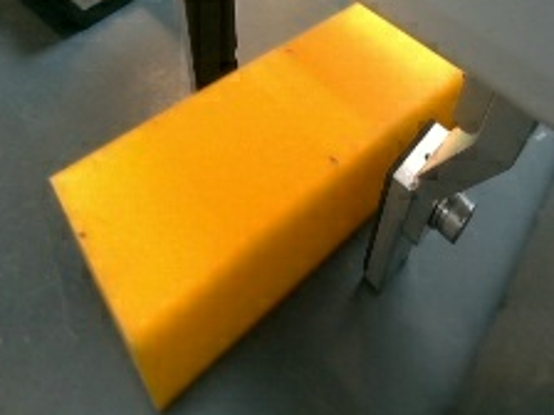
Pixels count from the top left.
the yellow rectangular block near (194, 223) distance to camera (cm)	10
